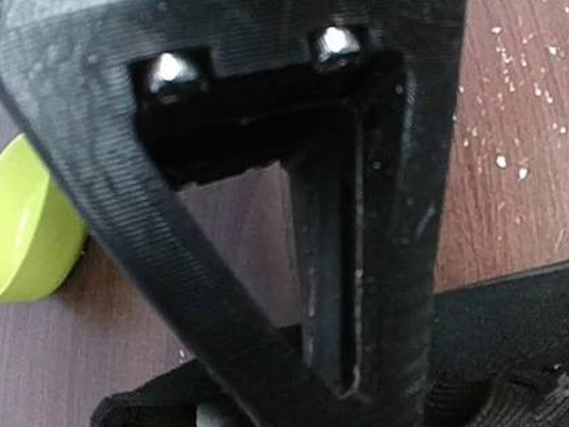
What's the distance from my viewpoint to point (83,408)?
about 9.2 in
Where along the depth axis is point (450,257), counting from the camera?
about 6.3 in
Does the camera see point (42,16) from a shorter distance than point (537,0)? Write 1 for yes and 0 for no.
1
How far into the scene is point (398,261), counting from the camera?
about 2.4 in
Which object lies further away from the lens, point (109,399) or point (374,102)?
point (109,399)
